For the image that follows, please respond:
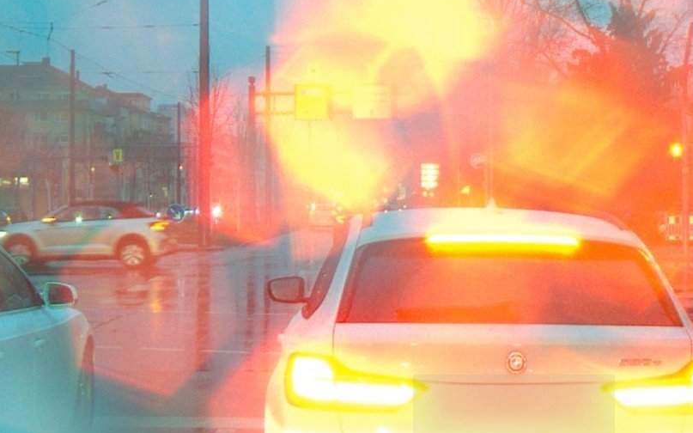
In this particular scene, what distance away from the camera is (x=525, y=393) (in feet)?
15.9

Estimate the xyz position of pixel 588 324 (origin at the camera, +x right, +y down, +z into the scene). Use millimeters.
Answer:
(852, 362, 4852)

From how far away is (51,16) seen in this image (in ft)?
158

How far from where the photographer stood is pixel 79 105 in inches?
1910

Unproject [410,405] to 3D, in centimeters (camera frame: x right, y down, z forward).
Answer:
(22, 63, 485)

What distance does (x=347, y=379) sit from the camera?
4.94 metres

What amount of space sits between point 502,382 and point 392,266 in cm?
55

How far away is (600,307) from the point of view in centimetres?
488

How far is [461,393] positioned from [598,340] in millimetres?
516

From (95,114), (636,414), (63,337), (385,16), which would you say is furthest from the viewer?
(385,16)

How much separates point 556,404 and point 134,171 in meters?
45.0

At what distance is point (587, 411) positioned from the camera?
4834 mm

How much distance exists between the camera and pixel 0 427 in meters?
6.31

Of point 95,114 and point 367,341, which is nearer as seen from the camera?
point 367,341

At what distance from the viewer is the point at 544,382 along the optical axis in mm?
4858

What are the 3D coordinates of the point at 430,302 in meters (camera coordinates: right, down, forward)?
(0.30, 0.29, 4.88)

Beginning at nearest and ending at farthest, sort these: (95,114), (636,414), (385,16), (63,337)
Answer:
(636,414)
(63,337)
(95,114)
(385,16)

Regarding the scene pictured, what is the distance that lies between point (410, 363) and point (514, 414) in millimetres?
402

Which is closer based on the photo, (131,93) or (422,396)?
(422,396)

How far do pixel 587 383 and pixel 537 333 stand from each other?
24 cm

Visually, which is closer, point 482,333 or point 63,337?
point 482,333

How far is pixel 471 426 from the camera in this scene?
4.84 m

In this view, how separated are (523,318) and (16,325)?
302 cm
